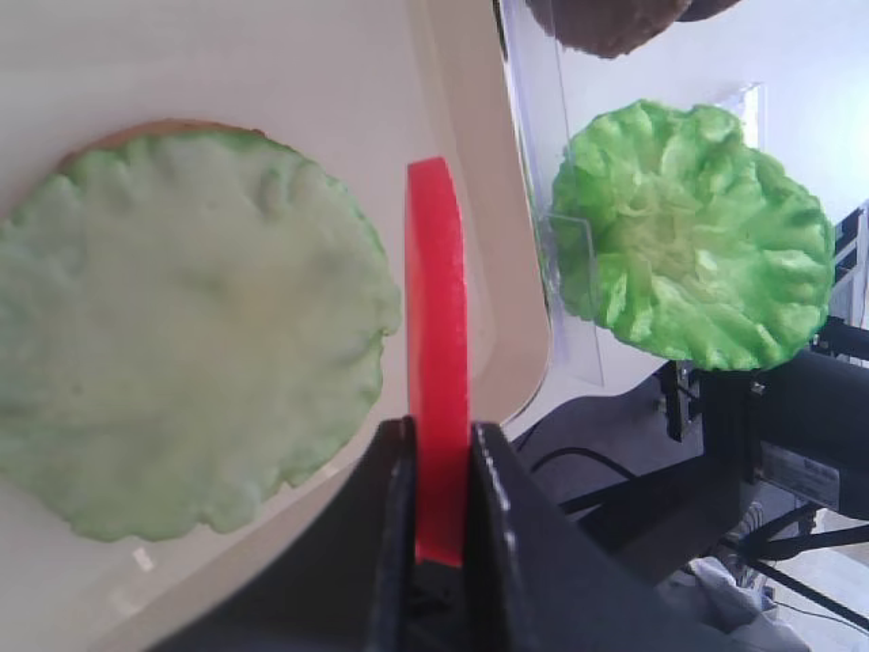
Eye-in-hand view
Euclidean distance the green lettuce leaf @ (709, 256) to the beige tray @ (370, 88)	15 cm
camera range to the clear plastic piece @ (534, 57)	24 cm
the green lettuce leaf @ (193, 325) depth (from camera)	18 cm
